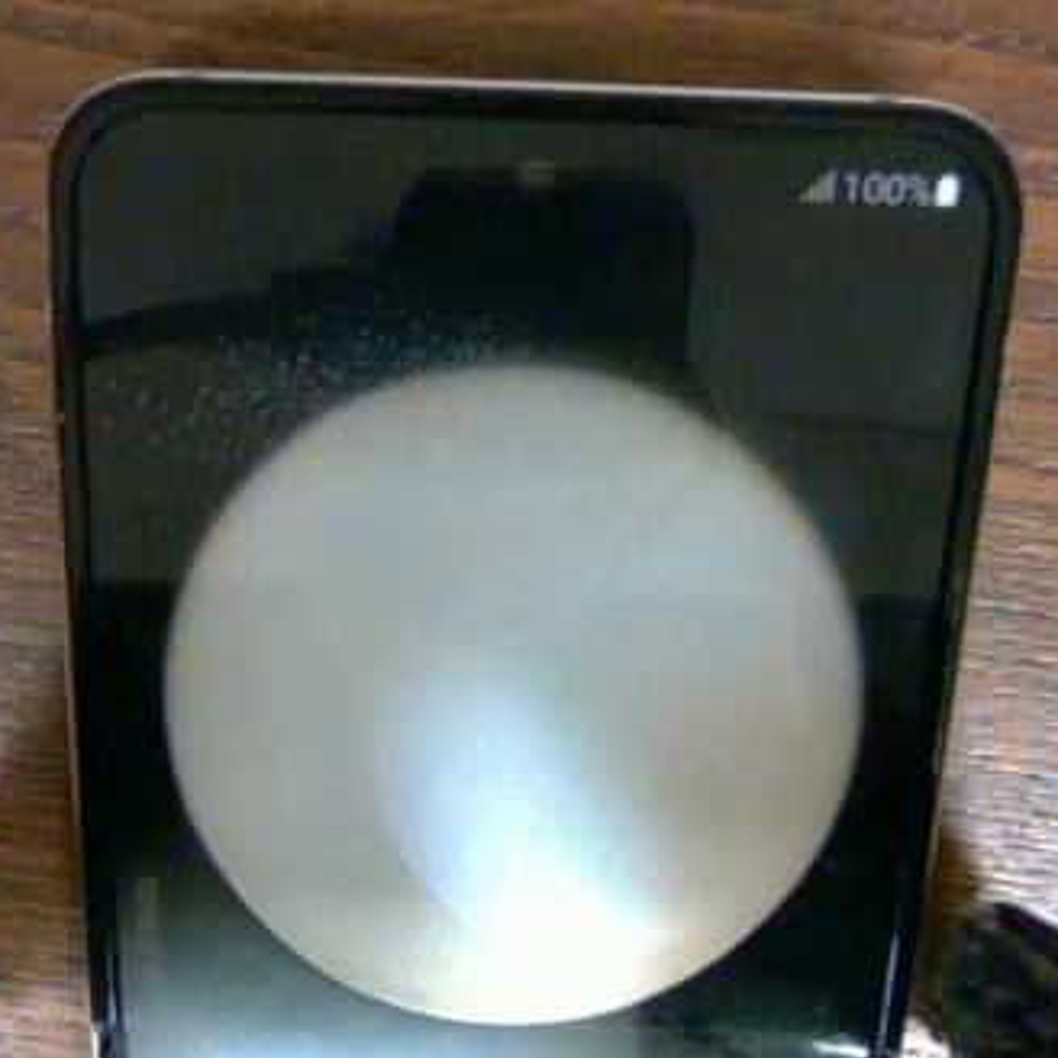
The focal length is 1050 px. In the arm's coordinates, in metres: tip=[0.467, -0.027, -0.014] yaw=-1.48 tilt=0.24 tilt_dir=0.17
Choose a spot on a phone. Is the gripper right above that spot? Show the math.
Phone: pixel (488, 324)
Where the gripper would land: (468, 952)
Error right in the picture ≈ 0.002 m
Error up in the picture ≈ 0.056 m
Picture right, in the arm's axes = (cos(yaw), sin(yaw)) = (cos(-1.48), sin(-1.48)) = (0.091, -0.996)
Picture up, in the arm's axes = (-sin(yaw), cos(yaw)) = (0.996, 0.091)
Move = error right * picture right + error up * picture up = 0.002 * (0.091, -0.996) + 0.056 * (0.996, 0.091) = (0.056, 0.003) m
Target = tip + move = (0.467, -0.027) + (0.056, 0.003) = (0.523, -0.024) m
Length of the move = sqrt(0.056^2 + 0.003^2) = 0.056 m
Lined up (within 0.02 m)? 0.056 >= 0.02, so no
